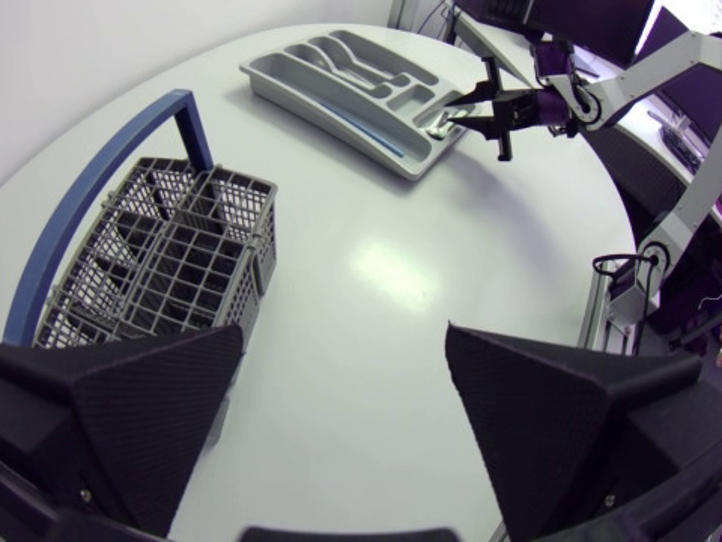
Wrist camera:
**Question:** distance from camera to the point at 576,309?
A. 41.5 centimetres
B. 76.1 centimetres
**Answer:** A. 41.5 centimetres

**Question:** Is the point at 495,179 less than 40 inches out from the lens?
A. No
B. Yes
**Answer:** B. Yes

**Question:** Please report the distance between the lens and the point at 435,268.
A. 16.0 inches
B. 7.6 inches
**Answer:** A. 16.0 inches

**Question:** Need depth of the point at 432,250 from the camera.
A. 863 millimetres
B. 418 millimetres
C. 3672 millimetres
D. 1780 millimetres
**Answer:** B. 418 millimetres

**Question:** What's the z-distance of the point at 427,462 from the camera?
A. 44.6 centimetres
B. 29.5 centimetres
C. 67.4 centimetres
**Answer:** B. 29.5 centimetres

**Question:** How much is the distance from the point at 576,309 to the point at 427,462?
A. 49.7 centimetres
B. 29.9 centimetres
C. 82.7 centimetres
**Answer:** B. 29.9 centimetres

